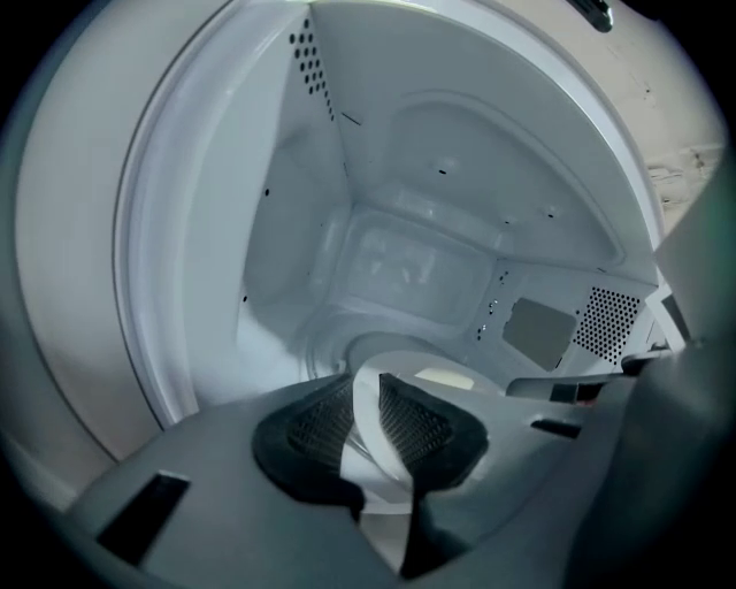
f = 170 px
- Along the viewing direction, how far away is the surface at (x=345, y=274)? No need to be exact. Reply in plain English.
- Looking through the camera, the surface at (x=345, y=274) is about 287 millimeters away.
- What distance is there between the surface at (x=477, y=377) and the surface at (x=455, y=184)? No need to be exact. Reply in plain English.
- Between the surface at (x=477, y=377) and the surface at (x=455, y=184), the distance is 196 millimeters.
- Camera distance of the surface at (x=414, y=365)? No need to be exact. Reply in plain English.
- The surface at (x=414, y=365) has a depth from the camera of 143 millimeters.
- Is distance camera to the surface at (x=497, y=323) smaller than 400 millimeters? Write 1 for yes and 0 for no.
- 1
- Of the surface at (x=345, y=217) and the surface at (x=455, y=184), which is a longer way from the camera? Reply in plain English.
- For the surface at (x=345, y=217) versus the surface at (x=455, y=184), the deeper object is the surface at (x=345, y=217).
